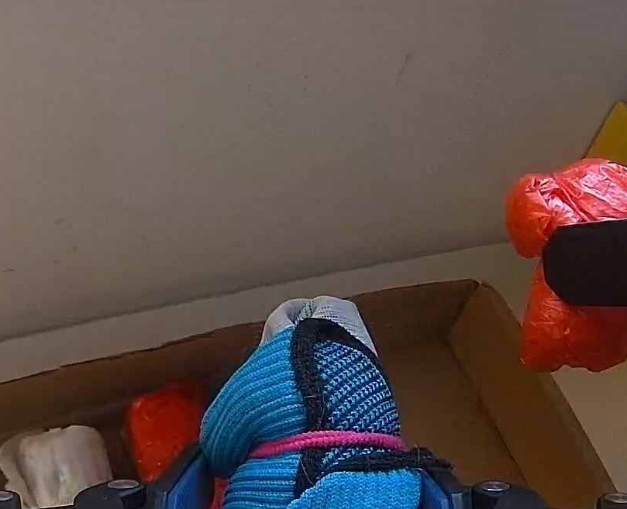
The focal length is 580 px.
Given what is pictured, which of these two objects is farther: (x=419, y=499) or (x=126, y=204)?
(x=126, y=204)

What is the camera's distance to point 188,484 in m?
0.118

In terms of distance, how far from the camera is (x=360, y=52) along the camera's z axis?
0.242m

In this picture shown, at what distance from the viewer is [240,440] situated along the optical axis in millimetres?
130

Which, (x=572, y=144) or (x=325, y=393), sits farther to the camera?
(x=572, y=144)

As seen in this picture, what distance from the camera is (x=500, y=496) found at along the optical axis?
0.322 feet

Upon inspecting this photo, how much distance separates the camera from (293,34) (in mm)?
224

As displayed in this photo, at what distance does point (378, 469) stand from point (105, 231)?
188mm

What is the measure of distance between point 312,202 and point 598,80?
0.182 metres

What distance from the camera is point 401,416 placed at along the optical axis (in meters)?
0.281

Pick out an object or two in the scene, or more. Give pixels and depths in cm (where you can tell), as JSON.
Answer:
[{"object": "pink band", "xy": [323, 442]}, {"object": "red wad", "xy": [160, 433], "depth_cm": 23.3}, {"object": "cardboard box", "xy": [517, 414], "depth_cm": 26.1}]

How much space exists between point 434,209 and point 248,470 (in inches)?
9.65

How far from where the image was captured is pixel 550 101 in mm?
306

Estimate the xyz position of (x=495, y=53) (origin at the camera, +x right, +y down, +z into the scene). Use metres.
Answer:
(0.087, -0.100, 0.268)

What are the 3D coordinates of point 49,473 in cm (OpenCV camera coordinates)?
(-10.4, 8.3, 20.3)

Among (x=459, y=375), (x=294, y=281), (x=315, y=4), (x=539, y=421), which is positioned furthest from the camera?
(x=294, y=281)

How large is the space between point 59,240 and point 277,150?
10.8 centimetres

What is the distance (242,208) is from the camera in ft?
0.938
